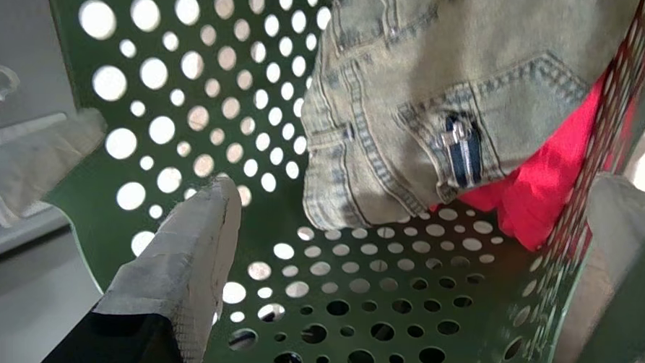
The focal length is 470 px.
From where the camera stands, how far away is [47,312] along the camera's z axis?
36.71 inches

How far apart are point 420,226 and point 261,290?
0.161m

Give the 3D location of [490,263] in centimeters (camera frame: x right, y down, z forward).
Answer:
(14.7, 7.1, 38.8)

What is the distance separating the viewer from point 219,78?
0.364m

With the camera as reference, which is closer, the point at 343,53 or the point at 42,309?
the point at 343,53

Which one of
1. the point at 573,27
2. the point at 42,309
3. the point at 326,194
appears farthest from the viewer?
the point at 42,309

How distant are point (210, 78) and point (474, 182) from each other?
20.7 centimetres

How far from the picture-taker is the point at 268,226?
0.426 metres

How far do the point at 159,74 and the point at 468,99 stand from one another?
20.4cm

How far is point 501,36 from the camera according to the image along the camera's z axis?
27.2cm

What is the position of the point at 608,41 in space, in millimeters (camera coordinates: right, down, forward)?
(170, -84, 263)

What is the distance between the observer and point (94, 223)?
33.0cm

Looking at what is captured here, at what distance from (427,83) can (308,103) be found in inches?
4.22

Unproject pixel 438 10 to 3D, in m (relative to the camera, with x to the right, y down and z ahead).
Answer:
(0.072, -0.105, 0.287)

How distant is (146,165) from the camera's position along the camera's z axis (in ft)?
1.123

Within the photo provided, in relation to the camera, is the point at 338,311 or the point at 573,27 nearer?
the point at 573,27

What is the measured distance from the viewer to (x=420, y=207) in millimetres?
359

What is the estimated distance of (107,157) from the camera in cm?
32.0

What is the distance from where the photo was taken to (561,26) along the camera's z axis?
0.261 metres

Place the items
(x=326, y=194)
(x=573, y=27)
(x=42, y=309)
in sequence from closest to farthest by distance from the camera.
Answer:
1. (x=573, y=27)
2. (x=326, y=194)
3. (x=42, y=309)

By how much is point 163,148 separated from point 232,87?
7.2 centimetres

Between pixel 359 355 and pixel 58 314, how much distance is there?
0.844m
